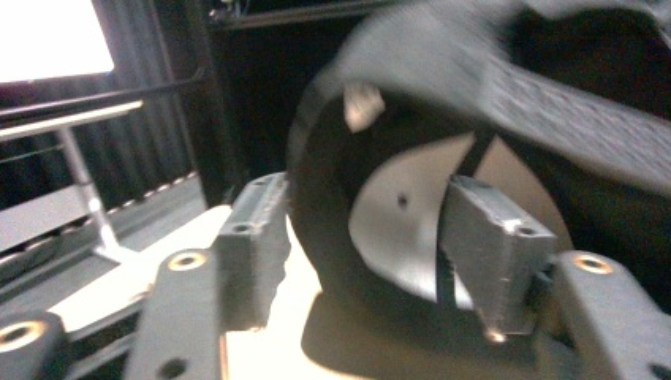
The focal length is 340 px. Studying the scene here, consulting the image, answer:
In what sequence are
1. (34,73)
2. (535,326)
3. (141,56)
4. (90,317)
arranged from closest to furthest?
(535,326) → (90,317) → (34,73) → (141,56)

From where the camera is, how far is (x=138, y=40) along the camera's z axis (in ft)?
7.003

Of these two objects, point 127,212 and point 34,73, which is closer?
point 34,73

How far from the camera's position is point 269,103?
141.8 cm

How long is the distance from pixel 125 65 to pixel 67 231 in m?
1.038

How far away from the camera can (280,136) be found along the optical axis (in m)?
1.472

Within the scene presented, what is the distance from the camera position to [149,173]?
7.632 feet

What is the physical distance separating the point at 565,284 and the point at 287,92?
1381 mm

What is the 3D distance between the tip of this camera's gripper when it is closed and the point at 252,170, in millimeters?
1540

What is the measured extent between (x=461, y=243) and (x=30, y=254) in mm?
2325

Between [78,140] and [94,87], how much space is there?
311 millimetres

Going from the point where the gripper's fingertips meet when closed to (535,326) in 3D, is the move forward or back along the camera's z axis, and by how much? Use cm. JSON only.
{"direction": "back", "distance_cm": 3.7}

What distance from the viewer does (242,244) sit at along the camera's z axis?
0.244ft

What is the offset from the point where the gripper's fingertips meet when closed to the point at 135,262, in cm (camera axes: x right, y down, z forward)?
(-32.6, 10.6, 42.7)

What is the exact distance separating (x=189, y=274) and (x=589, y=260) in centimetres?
7.9

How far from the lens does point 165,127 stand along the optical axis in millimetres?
2349

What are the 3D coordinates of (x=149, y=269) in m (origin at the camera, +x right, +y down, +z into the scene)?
(-0.281, 0.120, 0.516)

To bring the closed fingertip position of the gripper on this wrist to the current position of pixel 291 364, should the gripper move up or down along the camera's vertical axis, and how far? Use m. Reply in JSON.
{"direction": "down", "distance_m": 0.166}

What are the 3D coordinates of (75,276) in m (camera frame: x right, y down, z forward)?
(-1.247, 0.411, 1.631)

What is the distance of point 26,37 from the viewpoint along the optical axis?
1190 millimetres

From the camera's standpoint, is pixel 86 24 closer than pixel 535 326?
No

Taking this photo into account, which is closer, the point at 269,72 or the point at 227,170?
the point at 269,72

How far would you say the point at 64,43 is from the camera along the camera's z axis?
1.281 meters

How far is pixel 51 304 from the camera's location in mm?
1448

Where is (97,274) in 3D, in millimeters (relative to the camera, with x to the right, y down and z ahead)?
(-1137, 402, 1625)

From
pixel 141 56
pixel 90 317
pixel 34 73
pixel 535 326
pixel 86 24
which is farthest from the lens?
pixel 141 56

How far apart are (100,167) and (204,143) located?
1013 millimetres
